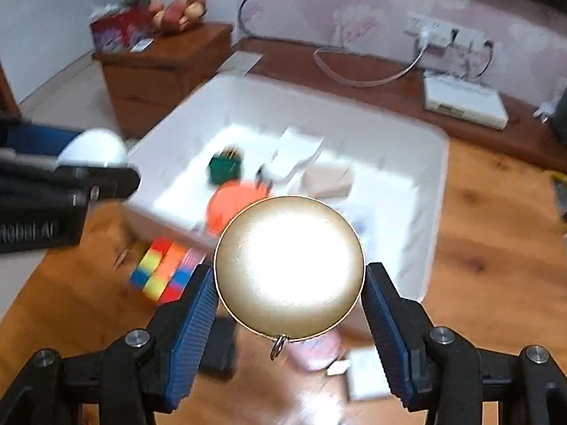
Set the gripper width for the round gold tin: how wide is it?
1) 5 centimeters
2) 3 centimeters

1

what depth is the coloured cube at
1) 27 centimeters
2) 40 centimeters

1

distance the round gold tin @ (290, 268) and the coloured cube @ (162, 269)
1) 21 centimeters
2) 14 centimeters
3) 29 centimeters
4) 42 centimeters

1

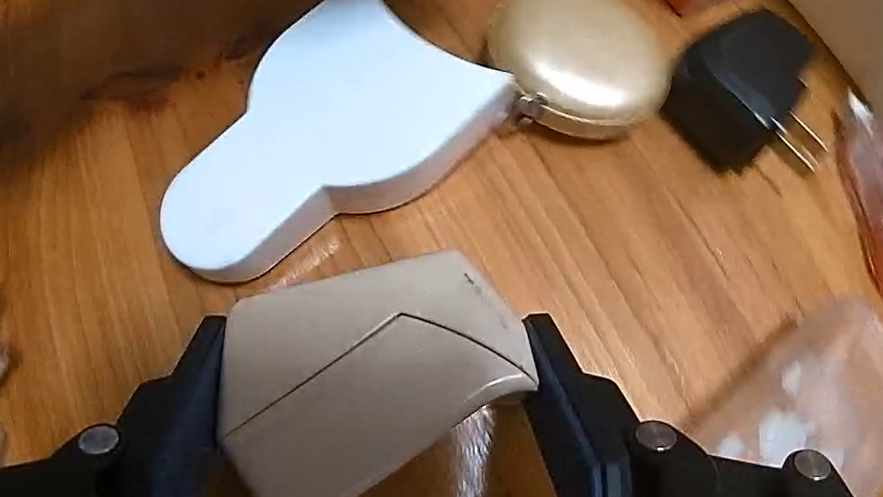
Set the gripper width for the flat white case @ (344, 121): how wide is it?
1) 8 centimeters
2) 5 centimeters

2

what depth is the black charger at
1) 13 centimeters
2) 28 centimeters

1

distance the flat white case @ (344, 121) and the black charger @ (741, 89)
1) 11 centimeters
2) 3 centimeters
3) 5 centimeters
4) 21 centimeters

1

